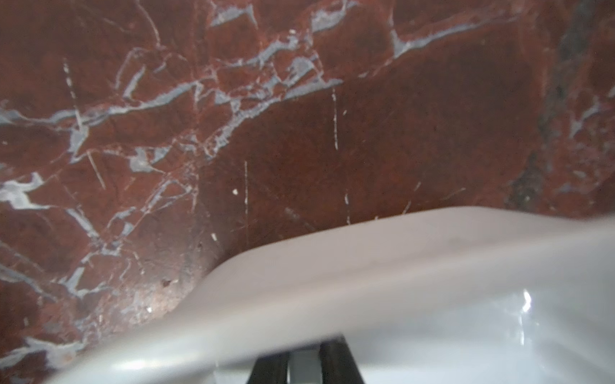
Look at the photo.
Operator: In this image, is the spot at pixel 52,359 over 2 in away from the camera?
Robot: Yes
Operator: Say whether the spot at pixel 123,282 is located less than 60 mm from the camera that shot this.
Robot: No
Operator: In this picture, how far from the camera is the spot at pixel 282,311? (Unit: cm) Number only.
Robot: 7.4
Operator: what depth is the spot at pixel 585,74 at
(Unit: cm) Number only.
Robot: 9.5
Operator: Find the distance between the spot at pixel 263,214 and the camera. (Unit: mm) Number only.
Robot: 94
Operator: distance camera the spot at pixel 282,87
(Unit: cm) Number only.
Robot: 8.9
